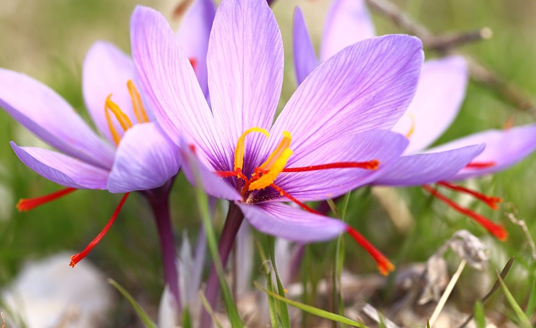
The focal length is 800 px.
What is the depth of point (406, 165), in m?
0.165
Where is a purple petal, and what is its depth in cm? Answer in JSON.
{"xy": [172, 85], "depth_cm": 16.4}
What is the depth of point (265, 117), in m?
0.173
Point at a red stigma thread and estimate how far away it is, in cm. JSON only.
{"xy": [471, 215], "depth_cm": 18.7}
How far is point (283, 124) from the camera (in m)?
0.172
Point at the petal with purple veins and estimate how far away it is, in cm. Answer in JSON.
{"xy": [427, 167], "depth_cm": 16.4}
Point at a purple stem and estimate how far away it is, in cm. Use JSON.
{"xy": [165, 237], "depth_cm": 19.1}
